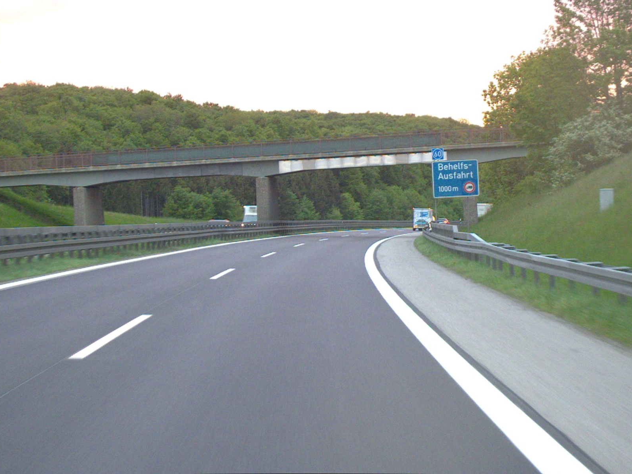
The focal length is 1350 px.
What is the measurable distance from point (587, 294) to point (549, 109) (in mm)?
59293

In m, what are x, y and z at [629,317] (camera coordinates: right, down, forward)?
(3.93, 1.00, 17.03)

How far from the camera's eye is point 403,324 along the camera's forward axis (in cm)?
1875

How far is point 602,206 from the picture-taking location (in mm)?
46835

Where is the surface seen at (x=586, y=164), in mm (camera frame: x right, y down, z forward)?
(14334, -3806, 71904)

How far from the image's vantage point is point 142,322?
1848 centimetres

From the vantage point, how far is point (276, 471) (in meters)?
8.10

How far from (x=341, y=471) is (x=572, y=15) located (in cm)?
6648

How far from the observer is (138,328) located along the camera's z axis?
17.8 m

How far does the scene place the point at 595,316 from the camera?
18420 mm

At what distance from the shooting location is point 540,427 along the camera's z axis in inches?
386

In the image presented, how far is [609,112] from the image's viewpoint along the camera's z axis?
229 feet

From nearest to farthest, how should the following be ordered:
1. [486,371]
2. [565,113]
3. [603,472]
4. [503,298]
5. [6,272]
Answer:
[603,472] → [486,371] → [503,298] → [6,272] → [565,113]

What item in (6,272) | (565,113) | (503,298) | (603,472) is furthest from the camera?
(565,113)

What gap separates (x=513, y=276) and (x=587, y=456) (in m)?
21.3

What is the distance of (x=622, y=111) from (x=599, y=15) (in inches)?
258

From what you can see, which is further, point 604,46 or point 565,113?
point 565,113

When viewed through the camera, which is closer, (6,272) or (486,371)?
(486,371)

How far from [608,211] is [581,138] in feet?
84.0

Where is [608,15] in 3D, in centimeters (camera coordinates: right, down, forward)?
(1559, -1172, 7215)

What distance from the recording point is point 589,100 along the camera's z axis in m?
77.2

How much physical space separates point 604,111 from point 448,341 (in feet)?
183

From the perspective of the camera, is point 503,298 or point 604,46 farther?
point 604,46
